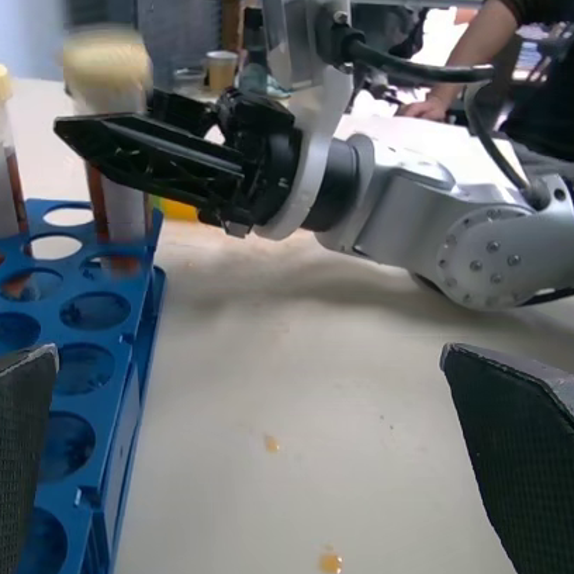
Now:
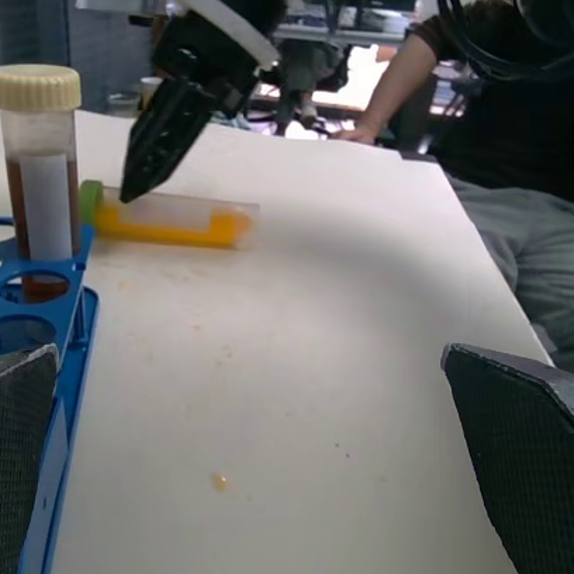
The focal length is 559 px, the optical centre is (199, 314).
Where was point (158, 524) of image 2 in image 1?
[216, 476]
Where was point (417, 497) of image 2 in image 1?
[454, 466]
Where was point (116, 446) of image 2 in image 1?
[180, 409]
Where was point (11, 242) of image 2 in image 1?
[90, 225]
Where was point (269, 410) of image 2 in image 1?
[320, 382]
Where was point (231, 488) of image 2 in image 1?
[282, 450]
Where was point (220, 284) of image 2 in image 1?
[279, 264]
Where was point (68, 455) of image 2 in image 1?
[139, 414]
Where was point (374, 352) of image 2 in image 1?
[425, 331]
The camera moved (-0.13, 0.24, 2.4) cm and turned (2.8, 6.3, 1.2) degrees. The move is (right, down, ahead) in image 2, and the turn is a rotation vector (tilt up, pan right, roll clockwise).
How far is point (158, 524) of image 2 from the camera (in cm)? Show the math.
Match in image 1: (216, 476)
Lens distortion: small
Corrected for the turn = (216, 476) rotated by (-2.8, -6.3, -1.2) degrees = (158, 507)
Shift in y = 507 - 524 = -17 px
Pixels from centre = 507 - 314 = 193 px
Depth = (focal length * move down - pixels from centre * move ahead) / shift = (559 * 0.24 - 193 * 2.4) / (-17) = (134.16 - 463.2) / (-17) = -329.04 / (-17) = 19.4 cm
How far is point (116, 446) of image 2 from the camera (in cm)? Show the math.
Match in image 1: (180, 409)
Lens distortion: small
Corrected for the turn = (180, 409) rotated by (-2.8, -6.3, -1.2) degrees = (120, 439)
Shift in y = 439 - 446 = -7 px, too small to triangulate
Estimated depth: about 21.2 cm
